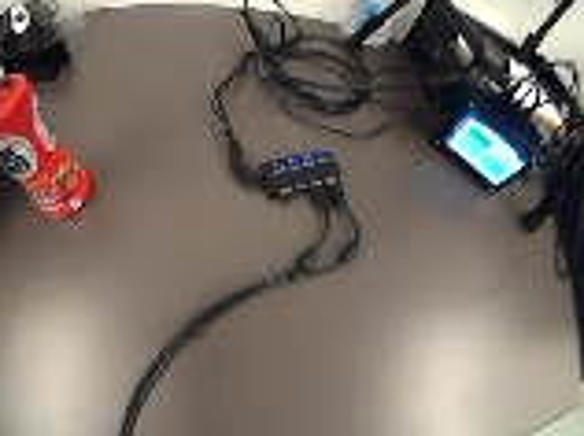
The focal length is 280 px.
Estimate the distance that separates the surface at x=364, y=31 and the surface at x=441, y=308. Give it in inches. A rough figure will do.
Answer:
I'd say 18 inches.
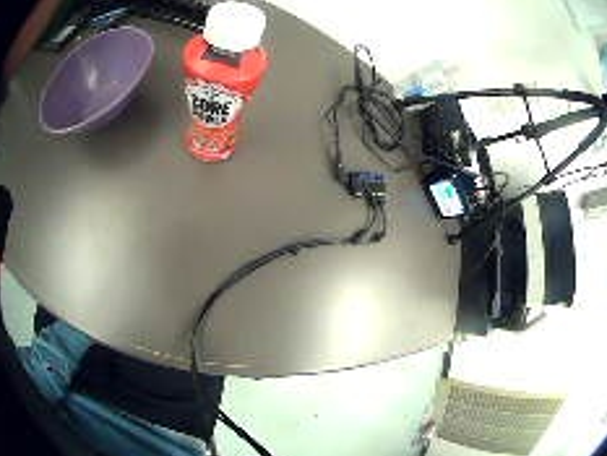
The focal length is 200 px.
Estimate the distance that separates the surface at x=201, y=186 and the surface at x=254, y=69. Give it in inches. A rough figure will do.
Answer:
I'd say 7 inches.
